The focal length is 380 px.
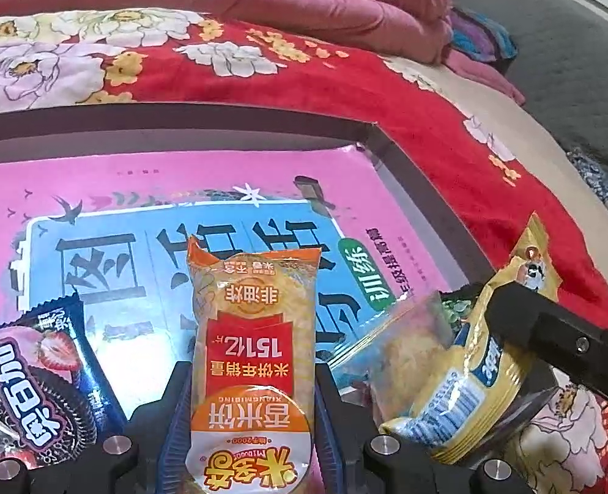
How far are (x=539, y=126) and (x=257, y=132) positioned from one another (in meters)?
1.267

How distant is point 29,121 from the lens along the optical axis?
0.538 feet

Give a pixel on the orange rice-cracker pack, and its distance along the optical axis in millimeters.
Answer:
(253, 383), 98 millimeters

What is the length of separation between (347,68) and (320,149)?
224mm

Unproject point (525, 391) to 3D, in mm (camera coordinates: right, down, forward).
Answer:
(123, 74, 169)

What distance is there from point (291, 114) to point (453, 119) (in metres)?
0.298

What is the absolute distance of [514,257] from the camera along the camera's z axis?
132mm

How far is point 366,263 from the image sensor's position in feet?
0.699

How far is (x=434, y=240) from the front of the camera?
0.795 ft

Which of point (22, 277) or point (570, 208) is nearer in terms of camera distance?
point (22, 277)

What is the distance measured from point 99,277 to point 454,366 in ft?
0.478

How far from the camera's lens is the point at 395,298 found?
0.665 ft

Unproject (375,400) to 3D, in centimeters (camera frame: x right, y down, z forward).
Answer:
(2.9, 5.9, 13.8)

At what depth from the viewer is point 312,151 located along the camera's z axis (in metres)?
0.268

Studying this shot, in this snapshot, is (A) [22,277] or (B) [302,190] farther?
(B) [302,190]

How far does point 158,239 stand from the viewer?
6.70 inches

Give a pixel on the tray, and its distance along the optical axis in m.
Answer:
(152, 123), 0.208 m

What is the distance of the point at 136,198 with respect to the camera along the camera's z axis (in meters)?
0.183

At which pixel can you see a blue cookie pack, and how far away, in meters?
(42, 392), 0.085 meters

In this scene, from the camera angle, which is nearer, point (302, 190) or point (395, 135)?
point (302, 190)
